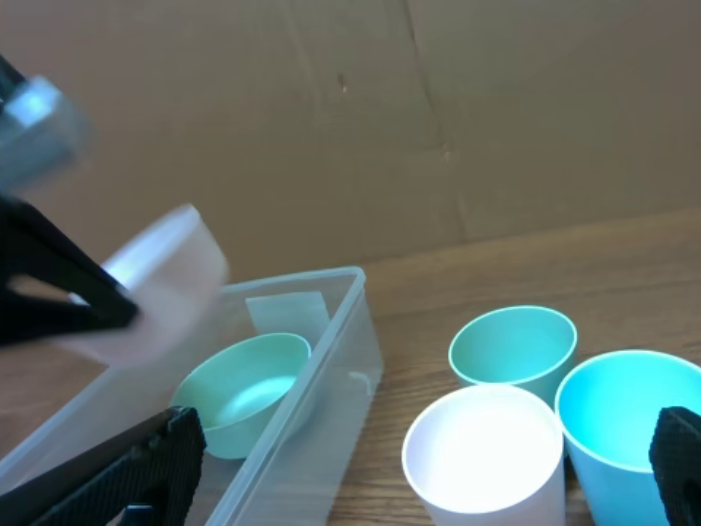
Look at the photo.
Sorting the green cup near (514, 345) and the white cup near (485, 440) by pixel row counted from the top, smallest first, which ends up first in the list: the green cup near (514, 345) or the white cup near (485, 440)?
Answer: the green cup
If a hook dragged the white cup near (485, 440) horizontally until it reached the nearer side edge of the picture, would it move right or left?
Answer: right
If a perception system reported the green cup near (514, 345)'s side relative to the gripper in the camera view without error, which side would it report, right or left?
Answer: right
